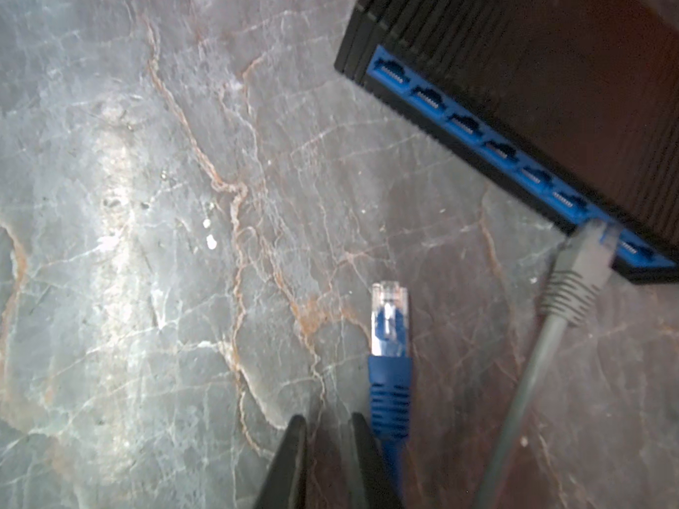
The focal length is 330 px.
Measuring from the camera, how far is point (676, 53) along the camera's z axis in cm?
12.0

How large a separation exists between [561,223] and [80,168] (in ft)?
0.552

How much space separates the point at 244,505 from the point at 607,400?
0.442 ft

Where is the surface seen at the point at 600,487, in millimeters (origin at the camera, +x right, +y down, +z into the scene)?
(95, 79, 129)

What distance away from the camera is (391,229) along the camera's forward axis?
0.393 ft

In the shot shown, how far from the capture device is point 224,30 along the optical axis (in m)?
0.113

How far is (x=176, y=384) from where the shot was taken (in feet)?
0.333

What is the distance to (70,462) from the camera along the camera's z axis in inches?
3.69

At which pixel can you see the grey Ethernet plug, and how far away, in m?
(580, 267), 0.115 m

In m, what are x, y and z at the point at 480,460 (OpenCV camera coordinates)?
(0.048, 0.067, 0.120)

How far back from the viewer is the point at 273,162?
4.44 inches

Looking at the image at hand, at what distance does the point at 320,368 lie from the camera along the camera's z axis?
111 mm

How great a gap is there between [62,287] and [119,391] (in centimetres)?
3.5

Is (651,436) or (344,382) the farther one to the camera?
(651,436)

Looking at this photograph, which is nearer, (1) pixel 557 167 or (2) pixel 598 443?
(1) pixel 557 167

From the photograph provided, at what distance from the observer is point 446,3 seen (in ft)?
0.333

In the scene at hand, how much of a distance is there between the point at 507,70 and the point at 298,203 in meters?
0.076

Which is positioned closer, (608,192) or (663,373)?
(608,192)

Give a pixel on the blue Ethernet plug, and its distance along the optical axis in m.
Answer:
(388, 318), 0.116 m
